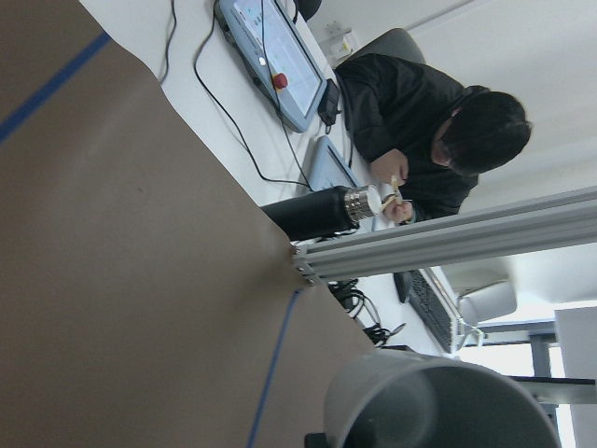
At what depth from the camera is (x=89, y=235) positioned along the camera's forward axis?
37.8 cm

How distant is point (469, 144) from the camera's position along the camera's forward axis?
3.743ft

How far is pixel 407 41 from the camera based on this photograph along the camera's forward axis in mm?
1460

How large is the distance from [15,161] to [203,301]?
0.225m

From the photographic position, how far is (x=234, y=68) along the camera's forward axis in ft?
2.597

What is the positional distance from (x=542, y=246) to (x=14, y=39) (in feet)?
1.847

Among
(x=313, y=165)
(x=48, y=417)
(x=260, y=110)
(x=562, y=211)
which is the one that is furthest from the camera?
(x=313, y=165)

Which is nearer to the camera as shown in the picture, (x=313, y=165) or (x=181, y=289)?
(x=181, y=289)

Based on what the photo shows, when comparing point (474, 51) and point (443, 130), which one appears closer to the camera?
point (443, 130)

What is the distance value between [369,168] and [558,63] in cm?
163.3

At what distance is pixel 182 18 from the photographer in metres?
0.701

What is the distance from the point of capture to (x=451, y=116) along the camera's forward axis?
123.2cm

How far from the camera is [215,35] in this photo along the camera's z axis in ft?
2.515

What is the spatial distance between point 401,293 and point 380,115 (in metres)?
0.512

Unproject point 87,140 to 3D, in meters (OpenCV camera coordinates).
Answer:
(-0.192, -0.078, 0.393)

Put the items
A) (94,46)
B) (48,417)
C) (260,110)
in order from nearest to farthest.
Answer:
(48,417) < (94,46) < (260,110)

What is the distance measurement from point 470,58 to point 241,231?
218.8 cm

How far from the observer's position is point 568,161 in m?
2.263

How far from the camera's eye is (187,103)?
671 mm

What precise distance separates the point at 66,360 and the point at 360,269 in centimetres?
37.6

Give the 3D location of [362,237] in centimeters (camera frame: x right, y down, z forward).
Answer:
(8.5, 1.5, 57.9)

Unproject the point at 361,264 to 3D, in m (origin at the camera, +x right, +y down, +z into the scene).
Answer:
(0.085, 0.052, 0.592)

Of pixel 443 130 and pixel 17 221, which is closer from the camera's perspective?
pixel 17 221
